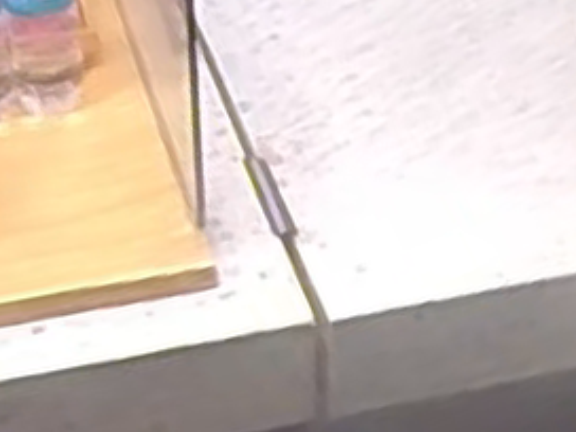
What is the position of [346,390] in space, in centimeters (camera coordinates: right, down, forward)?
(4.7, 14.1, 119.6)

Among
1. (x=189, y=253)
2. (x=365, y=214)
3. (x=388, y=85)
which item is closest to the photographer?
(x=189, y=253)

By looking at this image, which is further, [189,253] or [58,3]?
[58,3]

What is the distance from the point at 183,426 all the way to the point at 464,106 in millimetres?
440

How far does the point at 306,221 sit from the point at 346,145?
0.100m

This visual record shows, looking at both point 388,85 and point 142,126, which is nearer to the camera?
point 142,126

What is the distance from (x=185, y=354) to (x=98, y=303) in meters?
0.085

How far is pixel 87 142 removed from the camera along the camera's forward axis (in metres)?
1.300

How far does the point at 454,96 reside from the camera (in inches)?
56.49

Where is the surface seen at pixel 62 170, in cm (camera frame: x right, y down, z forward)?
(-19.3, -3.9, 126.0)

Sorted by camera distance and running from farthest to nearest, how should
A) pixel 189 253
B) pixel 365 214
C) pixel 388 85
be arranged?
pixel 388 85 → pixel 365 214 → pixel 189 253

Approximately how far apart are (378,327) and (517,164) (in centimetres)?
28.0

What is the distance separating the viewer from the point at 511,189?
1.325 metres

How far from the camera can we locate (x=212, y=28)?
5.208 feet

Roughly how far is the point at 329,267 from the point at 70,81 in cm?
32.4

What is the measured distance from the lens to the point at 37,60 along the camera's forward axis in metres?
1.345

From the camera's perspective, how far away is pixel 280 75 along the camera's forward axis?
1.509 metres

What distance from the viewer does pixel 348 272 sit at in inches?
46.81

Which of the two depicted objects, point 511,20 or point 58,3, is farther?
point 511,20

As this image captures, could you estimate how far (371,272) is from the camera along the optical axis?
119.0 cm

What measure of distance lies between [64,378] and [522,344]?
1.220ft

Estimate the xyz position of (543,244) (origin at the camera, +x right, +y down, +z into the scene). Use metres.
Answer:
(0.217, 0.024, 1.259)

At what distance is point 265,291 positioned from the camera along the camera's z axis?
116.5 cm
